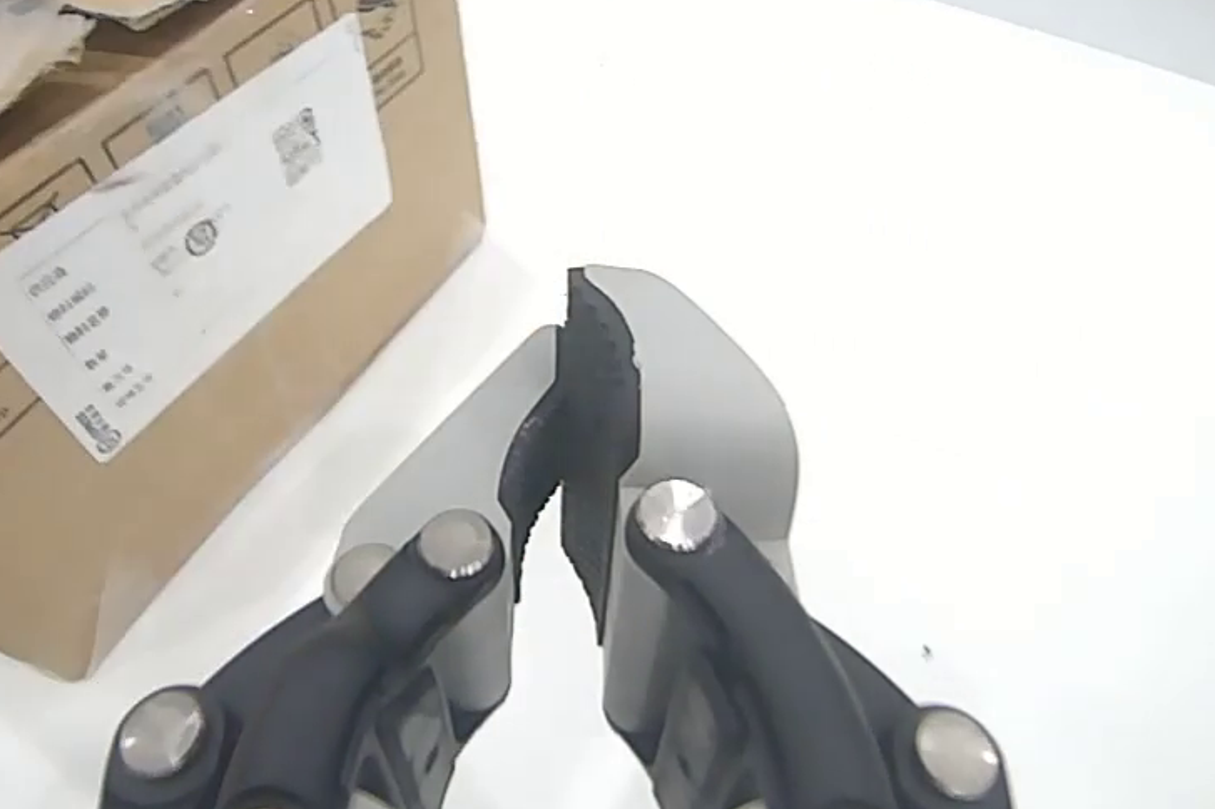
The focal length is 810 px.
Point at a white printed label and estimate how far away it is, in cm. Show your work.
Pixel: (149, 279)
Endpoints: (23, 377), (375, 113)
Apparent size = √((375 − 23)² + (377 − 113)²) = 440 px
Physical size ≈ 12.8 cm
Depth = focal length × physical size / apparent size = 810 × 12.8 / 440 = 23.6 cm
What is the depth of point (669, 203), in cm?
38.6
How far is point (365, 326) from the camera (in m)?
0.317
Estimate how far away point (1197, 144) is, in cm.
41.4
